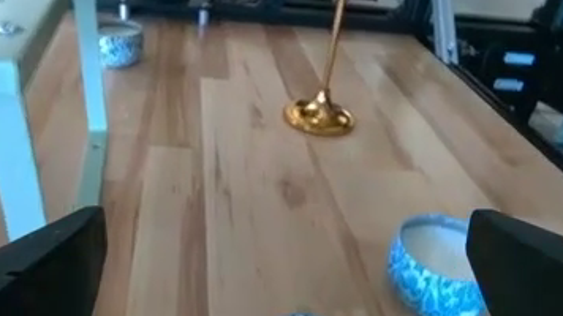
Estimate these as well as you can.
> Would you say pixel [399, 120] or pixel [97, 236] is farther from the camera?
pixel [399, 120]
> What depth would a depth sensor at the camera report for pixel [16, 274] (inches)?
2.8 inches
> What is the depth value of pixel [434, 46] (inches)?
28.8 inches
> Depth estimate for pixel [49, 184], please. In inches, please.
13.7 inches
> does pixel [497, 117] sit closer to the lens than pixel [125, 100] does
no
